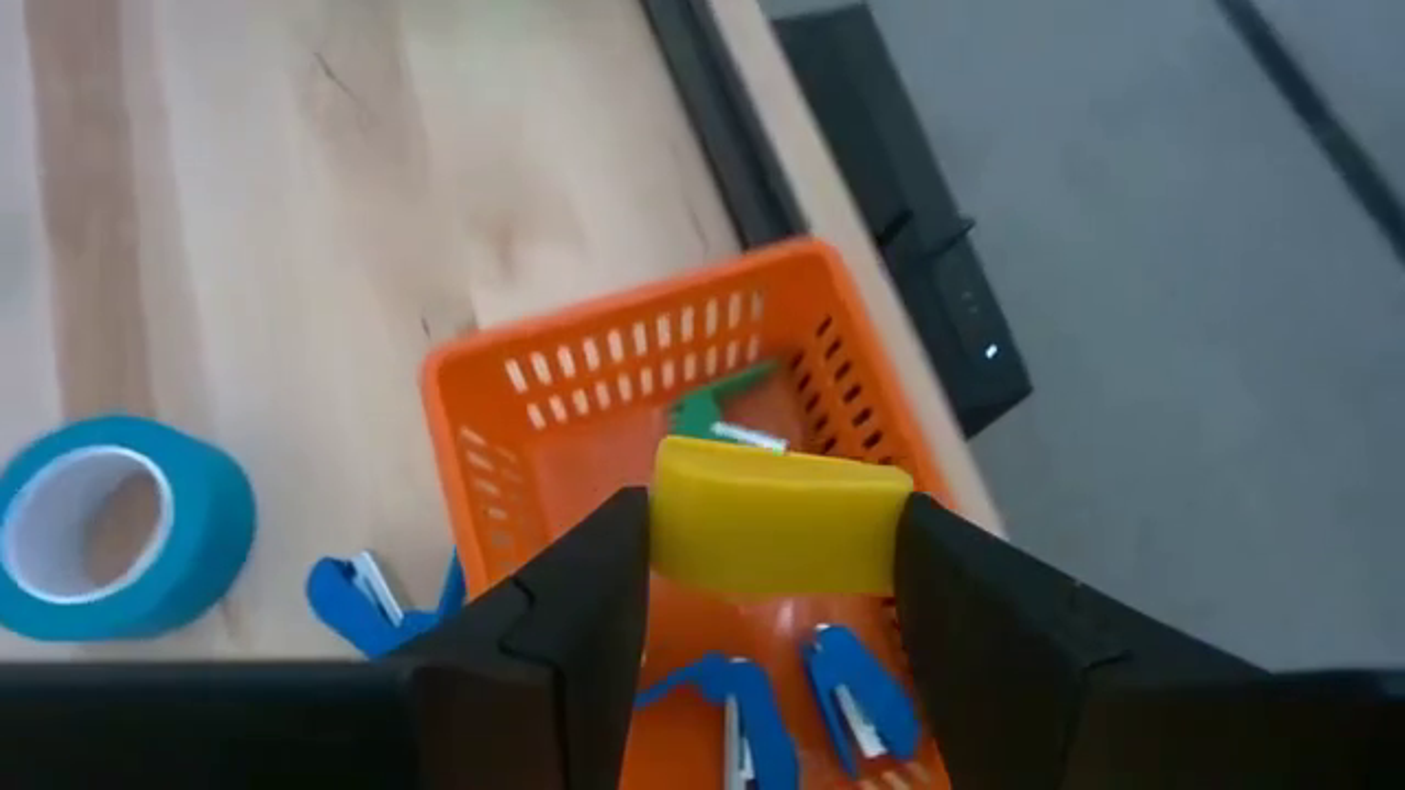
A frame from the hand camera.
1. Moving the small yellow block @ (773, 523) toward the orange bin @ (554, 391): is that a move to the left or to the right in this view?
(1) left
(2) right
(1) left
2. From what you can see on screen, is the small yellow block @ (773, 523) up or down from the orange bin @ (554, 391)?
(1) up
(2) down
(2) down
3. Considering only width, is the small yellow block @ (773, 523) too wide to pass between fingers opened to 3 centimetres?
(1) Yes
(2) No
(2) No
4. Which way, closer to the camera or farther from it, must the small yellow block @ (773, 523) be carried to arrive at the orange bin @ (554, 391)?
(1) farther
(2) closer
(1) farther
